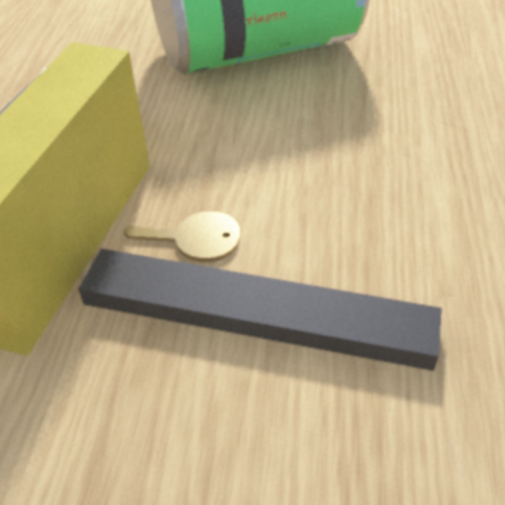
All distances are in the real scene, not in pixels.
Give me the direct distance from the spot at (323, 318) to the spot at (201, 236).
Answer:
2.7 in
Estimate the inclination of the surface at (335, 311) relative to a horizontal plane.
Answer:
0°
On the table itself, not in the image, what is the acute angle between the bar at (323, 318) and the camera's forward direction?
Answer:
74°
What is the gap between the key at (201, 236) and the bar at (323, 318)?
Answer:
0.4 in
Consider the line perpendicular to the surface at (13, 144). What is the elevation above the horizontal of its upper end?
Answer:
90°
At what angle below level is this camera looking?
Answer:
47°
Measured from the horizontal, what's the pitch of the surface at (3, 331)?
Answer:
90°
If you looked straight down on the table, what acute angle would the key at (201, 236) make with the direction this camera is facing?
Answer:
79°
